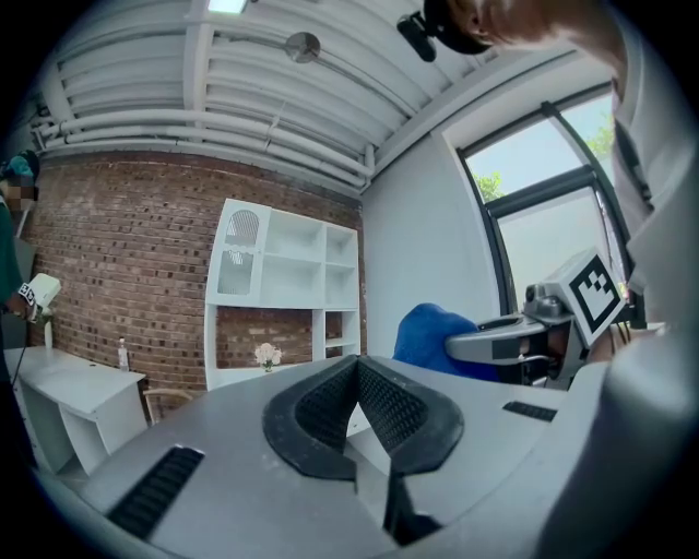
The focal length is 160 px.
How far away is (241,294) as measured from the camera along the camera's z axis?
0.803 metres

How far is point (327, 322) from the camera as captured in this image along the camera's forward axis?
133.9 centimetres

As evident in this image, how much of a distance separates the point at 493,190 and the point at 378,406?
158.1 cm

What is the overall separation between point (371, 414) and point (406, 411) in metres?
0.037

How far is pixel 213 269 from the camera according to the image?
734mm

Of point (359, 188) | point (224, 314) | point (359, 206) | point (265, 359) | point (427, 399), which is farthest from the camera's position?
point (359, 206)

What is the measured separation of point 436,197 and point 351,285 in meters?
0.966

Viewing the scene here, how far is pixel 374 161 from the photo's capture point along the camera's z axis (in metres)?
1.452

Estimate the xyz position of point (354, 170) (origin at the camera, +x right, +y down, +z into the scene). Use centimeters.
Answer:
(1.9, -107.2, 148.6)

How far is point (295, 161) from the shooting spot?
1.220 meters

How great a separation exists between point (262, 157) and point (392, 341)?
1956 millimetres

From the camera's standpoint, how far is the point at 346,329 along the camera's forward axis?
1286 millimetres

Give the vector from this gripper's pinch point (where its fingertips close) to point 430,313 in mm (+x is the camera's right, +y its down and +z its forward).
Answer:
(87, -9, 76)

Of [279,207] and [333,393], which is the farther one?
[279,207]

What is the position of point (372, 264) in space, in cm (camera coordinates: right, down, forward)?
(20.6, -12.6, 164.1)

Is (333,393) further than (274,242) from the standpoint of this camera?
No

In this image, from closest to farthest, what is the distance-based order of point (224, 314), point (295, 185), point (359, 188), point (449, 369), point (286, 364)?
point (449, 369) < point (224, 314) < point (286, 364) < point (295, 185) < point (359, 188)

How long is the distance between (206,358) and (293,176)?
5.459 ft

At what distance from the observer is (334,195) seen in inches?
66.84

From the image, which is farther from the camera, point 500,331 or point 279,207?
point 279,207

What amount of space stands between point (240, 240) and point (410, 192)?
1376 mm

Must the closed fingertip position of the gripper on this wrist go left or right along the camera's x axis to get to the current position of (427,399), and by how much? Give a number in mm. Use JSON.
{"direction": "right", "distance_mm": 23}

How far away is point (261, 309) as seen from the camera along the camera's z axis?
1.119 meters

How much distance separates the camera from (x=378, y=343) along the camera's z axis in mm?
1471

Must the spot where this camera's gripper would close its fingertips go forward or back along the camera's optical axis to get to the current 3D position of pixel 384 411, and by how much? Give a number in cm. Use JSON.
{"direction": "back", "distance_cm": 3.6}

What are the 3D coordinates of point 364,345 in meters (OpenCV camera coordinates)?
(0.117, 0.682, 1.564)

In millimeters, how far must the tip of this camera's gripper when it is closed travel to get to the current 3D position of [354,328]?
1145
